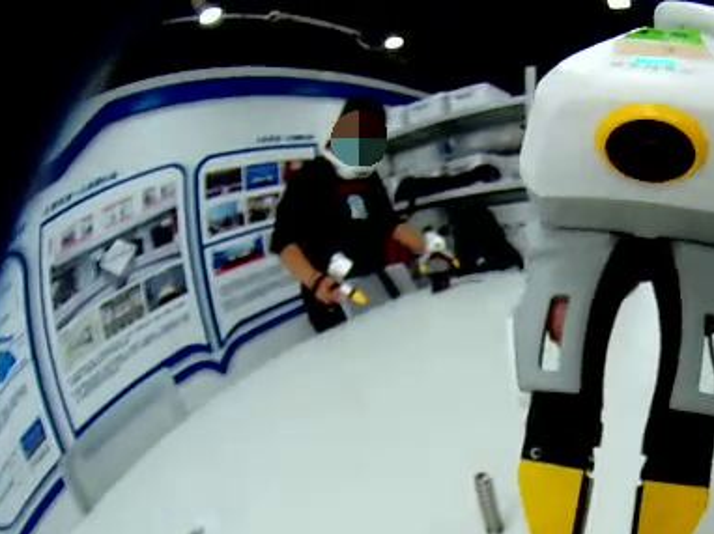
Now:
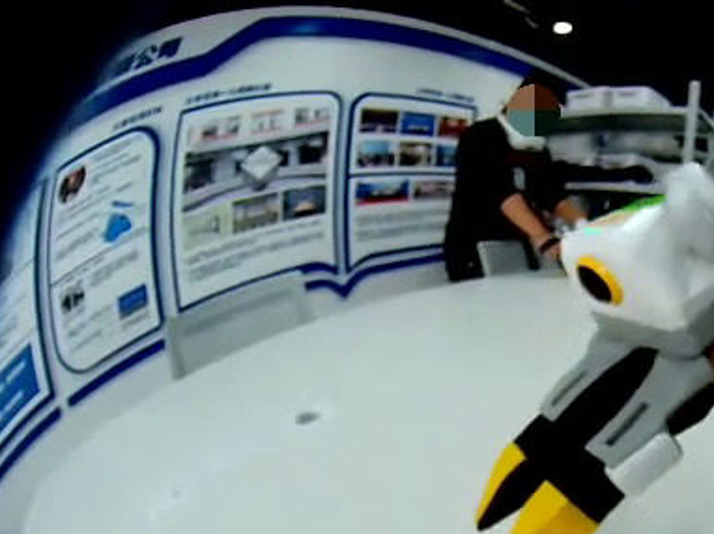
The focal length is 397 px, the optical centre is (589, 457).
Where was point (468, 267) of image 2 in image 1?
[329, 314]
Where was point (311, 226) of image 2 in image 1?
[176, 310]
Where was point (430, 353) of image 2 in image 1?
[294, 426]
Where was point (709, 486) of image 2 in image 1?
hidden
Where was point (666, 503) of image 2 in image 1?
out of view
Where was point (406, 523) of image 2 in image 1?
out of view
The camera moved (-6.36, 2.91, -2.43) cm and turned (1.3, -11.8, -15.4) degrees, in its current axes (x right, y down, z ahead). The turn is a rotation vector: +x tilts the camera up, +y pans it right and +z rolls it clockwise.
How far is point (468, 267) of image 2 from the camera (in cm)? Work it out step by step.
Same point in image 1: (329, 314)
Lens distortion: too large to triangulate
Estimated depth ≈ 143.0 cm
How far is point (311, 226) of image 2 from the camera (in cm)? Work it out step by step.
Same point in image 1: (176, 310)
Lens distortion: too large to triangulate
Estimated depth ≈ 144.5 cm
